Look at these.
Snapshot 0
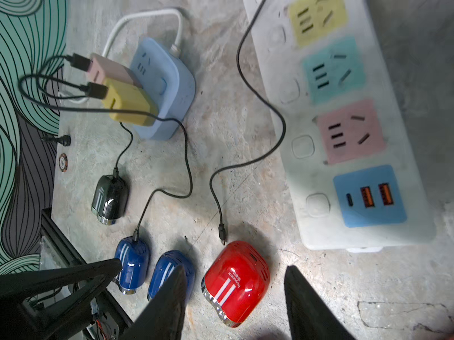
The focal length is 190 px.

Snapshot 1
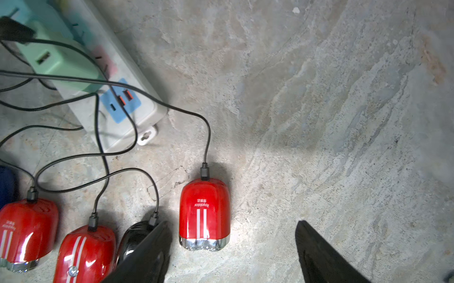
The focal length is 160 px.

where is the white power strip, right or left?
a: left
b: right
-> a
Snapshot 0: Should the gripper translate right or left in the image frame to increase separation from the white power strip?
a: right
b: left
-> b
